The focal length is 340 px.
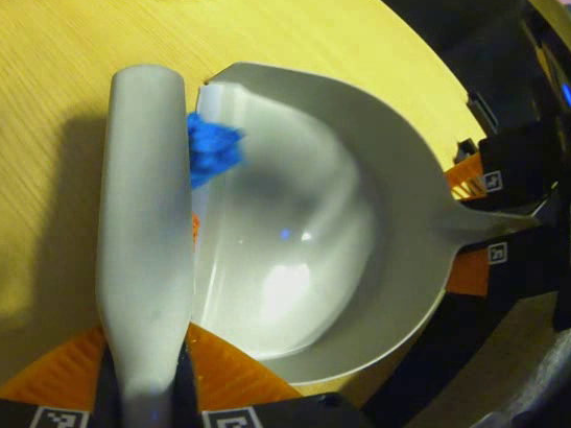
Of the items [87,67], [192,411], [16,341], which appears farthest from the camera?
[87,67]

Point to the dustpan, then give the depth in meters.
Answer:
(309, 211), 0.235 meters

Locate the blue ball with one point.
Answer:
[214, 148]

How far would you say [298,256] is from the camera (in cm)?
22.8

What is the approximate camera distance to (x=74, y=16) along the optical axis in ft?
0.595

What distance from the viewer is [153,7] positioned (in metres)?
0.222

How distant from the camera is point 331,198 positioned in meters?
0.245

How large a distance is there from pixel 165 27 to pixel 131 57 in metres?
0.052

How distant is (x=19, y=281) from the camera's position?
0.449 ft

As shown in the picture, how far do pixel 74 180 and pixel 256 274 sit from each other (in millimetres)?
131

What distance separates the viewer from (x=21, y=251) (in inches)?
5.54

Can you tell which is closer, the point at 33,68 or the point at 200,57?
the point at 33,68

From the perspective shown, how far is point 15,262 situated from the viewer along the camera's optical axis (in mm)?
137

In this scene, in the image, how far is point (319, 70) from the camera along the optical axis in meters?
0.296

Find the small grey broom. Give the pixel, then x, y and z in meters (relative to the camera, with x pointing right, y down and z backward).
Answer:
(145,211), at (-0.046, -0.001, -0.104)

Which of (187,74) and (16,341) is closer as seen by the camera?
(16,341)

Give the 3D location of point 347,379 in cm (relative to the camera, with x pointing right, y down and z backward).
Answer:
(7.1, 16.0, -26.1)

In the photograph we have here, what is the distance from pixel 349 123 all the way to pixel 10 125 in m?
0.237

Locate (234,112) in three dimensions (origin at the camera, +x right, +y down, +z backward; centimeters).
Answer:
(-3.2, -7.8, -21.6)

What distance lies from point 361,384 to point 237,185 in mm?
234
